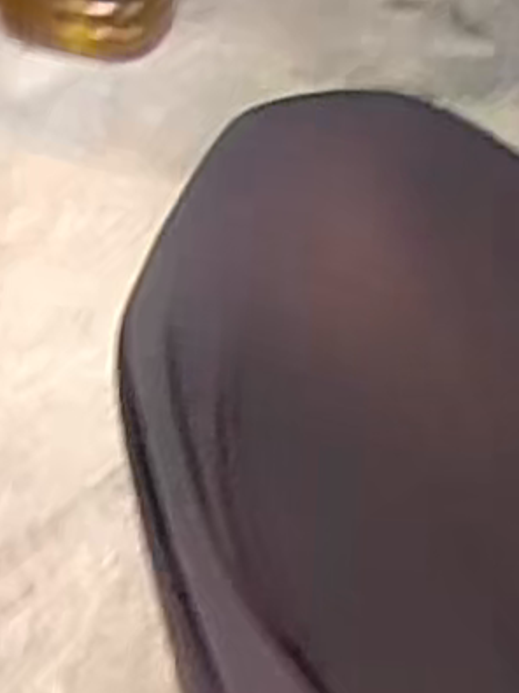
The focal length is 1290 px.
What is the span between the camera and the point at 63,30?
1.033 meters

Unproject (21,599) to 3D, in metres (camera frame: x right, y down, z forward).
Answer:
(-0.134, 0.142, 0.739)

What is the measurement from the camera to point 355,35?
1.184 metres

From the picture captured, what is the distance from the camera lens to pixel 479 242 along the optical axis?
0.309m

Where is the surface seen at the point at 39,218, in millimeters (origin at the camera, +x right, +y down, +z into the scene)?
(-155, -90, 911)

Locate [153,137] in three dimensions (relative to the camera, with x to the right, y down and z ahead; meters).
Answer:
(-0.080, -0.159, 0.977)

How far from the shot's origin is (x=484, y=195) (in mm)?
308

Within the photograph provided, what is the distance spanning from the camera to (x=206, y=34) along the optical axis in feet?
3.553

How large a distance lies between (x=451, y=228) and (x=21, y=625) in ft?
1.622

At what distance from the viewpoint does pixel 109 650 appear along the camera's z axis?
28.19 inches

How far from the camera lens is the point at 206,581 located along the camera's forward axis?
0.356 metres

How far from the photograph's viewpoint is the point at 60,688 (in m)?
0.707

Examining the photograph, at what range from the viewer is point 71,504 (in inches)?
30.06
